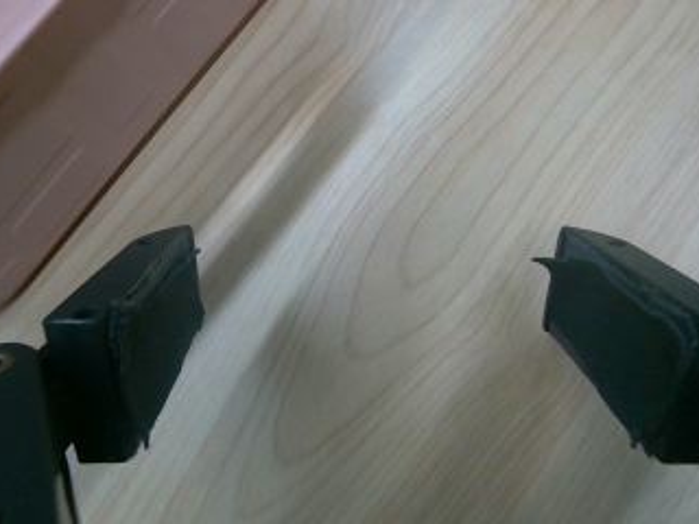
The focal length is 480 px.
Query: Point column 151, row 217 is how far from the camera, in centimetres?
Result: 13.5 cm, roughly.
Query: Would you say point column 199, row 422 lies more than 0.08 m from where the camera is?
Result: Yep.
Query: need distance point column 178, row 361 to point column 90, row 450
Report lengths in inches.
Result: About 0.9 in, straight-line.
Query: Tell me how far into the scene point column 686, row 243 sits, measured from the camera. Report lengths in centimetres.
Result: Close to 11.4 cm.
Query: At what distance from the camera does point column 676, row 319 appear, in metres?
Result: Estimated at 0.068 m.
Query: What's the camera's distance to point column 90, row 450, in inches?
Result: It's roughly 2.9 in from the lens.
